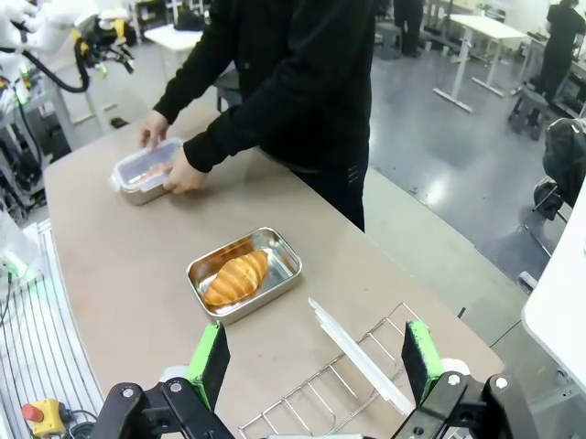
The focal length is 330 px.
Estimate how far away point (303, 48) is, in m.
0.536
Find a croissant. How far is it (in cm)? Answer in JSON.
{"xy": [239, 279], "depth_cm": 56.4}
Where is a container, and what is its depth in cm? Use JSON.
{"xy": [281, 278], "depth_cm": 61.2}
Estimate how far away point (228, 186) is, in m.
0.778
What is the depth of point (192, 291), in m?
0.593
